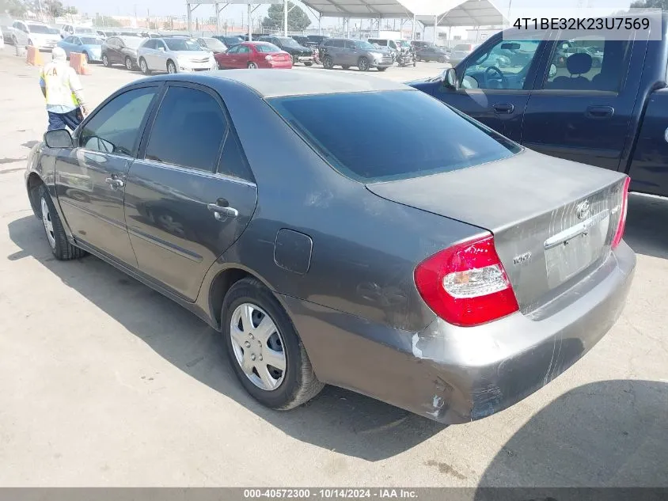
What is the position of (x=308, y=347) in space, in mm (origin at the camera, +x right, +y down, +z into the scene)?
(-114, 429, 2395)

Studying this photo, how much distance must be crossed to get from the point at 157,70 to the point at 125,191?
23.2 meters

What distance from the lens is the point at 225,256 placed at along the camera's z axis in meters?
2.70

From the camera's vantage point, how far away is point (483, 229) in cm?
197

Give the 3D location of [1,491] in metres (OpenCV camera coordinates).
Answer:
(-1.42, 1.03, 2.31)

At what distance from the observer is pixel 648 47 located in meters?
4.70

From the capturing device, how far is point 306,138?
2557mm

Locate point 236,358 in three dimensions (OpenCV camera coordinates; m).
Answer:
(-0.53, 0.59, 2.92)

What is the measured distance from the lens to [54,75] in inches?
305

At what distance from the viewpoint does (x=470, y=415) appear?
207cm

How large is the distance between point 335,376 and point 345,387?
0.23ft

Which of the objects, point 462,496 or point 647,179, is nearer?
point 462,496

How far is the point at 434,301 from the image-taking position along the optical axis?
1.99 meters

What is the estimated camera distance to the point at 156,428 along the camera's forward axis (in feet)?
8.79

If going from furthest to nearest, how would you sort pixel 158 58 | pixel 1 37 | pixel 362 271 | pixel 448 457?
1. pixel 1 37
2. pixel 158 58
3. pixel 448 457
4. pixel 362 271

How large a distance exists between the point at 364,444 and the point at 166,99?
2.32m

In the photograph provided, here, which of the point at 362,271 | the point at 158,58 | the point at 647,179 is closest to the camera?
the point at 362,271

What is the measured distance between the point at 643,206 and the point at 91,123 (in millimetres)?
5735

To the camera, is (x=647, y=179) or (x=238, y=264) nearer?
(x=238, y=264)

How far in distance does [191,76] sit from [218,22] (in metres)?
50.5

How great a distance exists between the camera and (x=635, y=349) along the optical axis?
3311 mm

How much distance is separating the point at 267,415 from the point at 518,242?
1540 mm

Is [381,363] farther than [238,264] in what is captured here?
No
